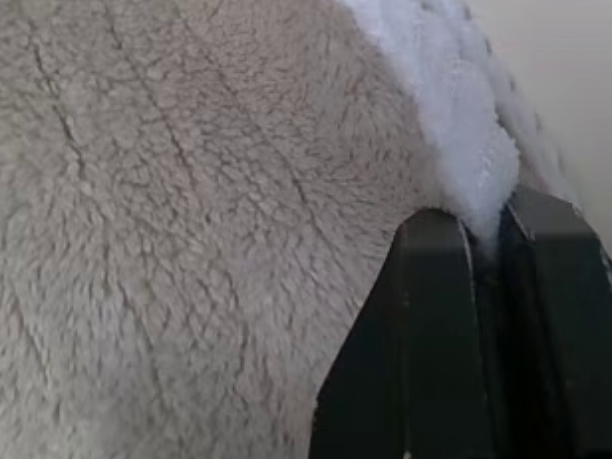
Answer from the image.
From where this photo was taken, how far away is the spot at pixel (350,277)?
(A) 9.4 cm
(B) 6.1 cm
A
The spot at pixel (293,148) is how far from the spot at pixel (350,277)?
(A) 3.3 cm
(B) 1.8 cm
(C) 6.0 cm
B
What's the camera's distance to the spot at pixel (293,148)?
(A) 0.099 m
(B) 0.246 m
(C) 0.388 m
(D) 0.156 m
A
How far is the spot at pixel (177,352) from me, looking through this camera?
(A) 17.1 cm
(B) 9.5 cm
B
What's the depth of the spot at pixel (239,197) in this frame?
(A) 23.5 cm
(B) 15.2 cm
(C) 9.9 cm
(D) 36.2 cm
C
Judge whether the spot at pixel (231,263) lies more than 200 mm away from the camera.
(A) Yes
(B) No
B
